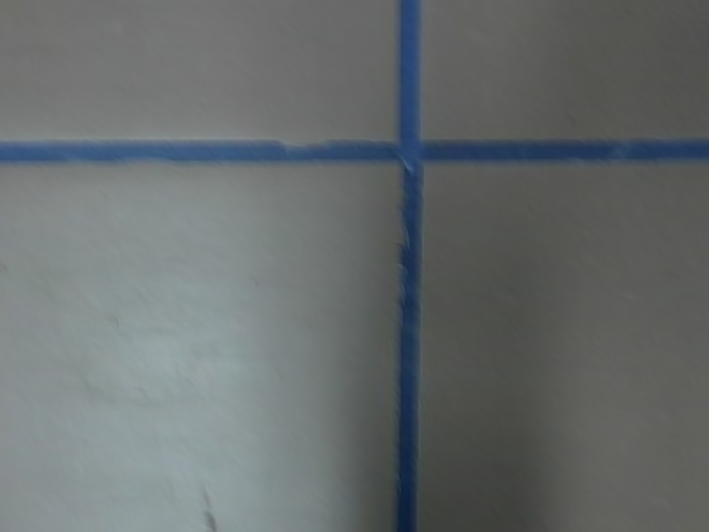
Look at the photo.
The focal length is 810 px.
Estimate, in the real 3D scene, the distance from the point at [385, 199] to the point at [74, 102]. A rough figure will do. 16 cm
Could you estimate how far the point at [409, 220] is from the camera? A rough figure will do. 42 cm
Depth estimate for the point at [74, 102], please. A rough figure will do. 40 cm
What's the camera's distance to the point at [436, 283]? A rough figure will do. 42 cm
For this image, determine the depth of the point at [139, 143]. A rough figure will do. 41 cm
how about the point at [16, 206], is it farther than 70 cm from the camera no
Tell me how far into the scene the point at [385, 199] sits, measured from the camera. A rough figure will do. 41 cm
